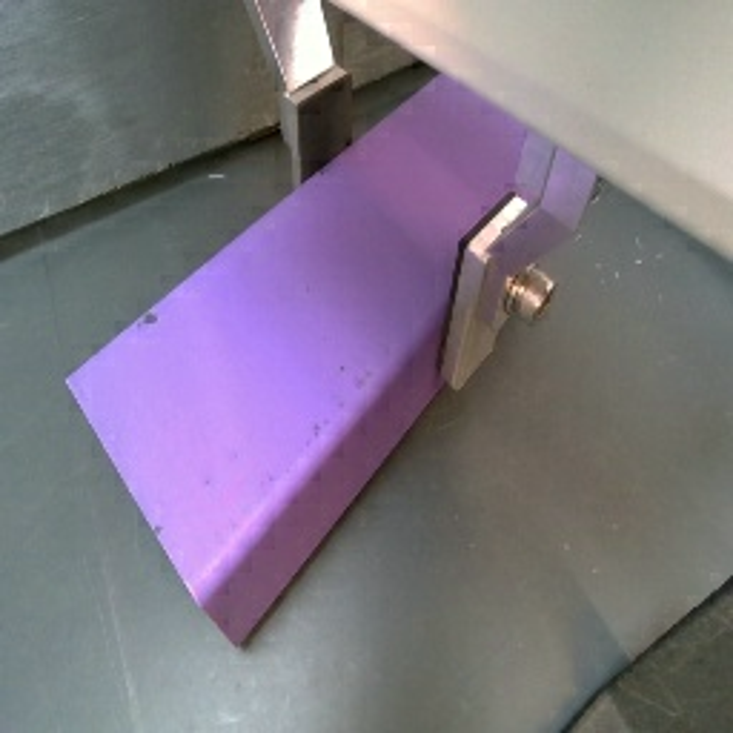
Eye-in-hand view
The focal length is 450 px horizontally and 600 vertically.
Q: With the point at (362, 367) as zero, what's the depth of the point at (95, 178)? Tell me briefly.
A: It's 63 millimetres deeper.
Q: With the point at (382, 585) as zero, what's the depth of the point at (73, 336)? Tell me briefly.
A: It's 40 millimetres deeper.
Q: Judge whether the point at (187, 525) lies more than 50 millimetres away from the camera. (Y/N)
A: Y
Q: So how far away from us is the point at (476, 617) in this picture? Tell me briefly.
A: 121 millimetres, roughly.
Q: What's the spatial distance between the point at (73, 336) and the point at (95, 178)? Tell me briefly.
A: About 56 millimetres, straight-line.
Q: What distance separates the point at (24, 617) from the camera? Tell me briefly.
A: About 121 millimetres.
